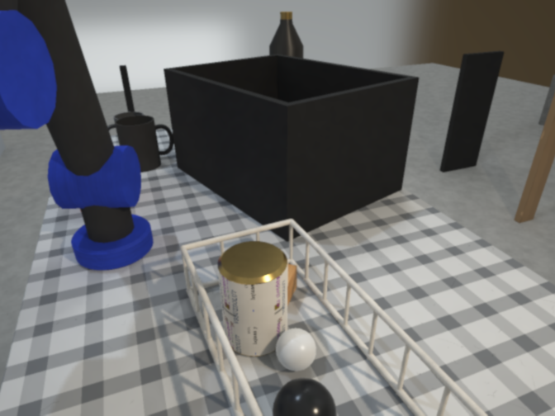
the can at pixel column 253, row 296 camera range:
39.5 cm
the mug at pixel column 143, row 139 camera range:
86.5 cm
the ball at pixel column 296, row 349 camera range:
40.2 cm
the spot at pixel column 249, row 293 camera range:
39.2 cm
